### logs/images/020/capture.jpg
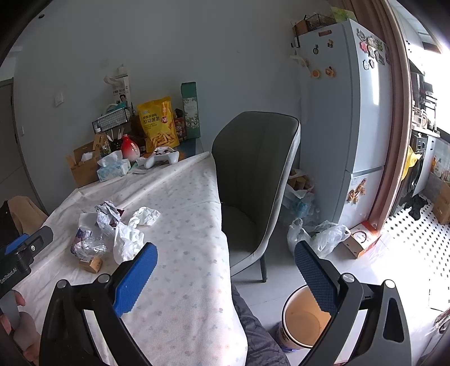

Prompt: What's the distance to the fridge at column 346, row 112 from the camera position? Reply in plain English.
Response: The z-distance from the camera to the fridge at column 346, row 112 is 66.6 centimeters.

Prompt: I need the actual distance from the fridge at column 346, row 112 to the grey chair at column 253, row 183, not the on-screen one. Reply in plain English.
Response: The 3D distance between the fridge at column 346, row 112 and the grey chair at column 253, row 183 comes to 63.6 centimeters.

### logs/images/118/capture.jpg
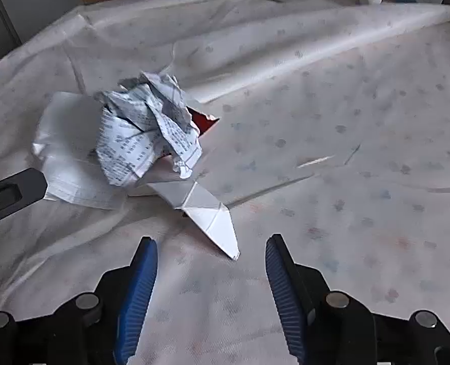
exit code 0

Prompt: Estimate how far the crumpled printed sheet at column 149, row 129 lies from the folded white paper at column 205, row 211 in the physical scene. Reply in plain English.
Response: The crumpled printed sheet at column 149, row 129 lies at a distance from the folded white paper at column 205, row 211 of about 5.5 centimeters.

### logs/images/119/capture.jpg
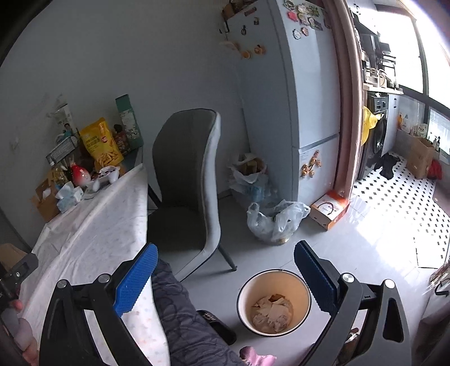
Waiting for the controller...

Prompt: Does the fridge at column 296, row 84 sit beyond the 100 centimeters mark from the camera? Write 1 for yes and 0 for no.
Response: 0

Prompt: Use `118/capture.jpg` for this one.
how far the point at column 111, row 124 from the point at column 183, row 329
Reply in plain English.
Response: distance from the point at column 111, row 124 to the point at column 183, row 329 is roughly 11.6 centimeters

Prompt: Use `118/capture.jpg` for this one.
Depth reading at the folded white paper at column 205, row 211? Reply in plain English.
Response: The photo places the folded white paper at column 205, row 211 at a depth of 16.3 centimeters.

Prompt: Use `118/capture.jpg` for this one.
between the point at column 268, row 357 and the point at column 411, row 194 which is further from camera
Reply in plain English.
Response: Between the point at column 411, row 194 and the point at column 268, row 357, the one that lies farther from the camera is the point at column 411, row 194.

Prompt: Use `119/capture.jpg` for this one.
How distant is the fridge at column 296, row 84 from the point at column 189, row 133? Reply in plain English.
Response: distance from the point at column 189, row 133 to the fridge at column 296, row 84 is roughly 53.2 centimeters

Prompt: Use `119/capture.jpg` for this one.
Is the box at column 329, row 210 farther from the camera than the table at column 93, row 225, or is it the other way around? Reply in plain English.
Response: Comparing the box at column 329, row 210 with the table at column 93, row 225, the object at greater depth is the box.

